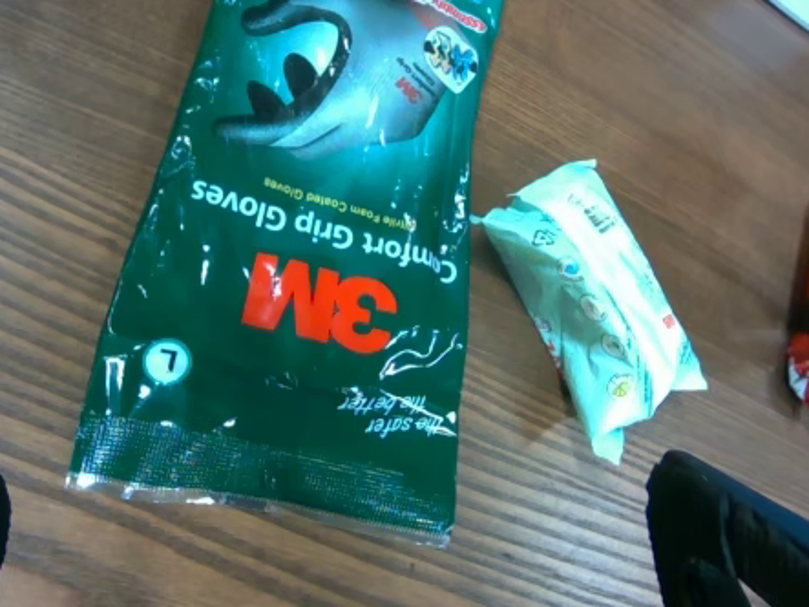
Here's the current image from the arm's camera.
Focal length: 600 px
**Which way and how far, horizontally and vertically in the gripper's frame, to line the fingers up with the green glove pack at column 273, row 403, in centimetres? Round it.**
2 to the left, 6 down

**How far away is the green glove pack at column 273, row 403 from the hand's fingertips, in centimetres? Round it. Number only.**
12

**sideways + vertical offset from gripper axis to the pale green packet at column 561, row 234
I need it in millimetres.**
95 to the right, 22 down

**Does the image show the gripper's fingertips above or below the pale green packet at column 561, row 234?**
below

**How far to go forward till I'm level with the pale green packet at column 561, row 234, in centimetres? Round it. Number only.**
17

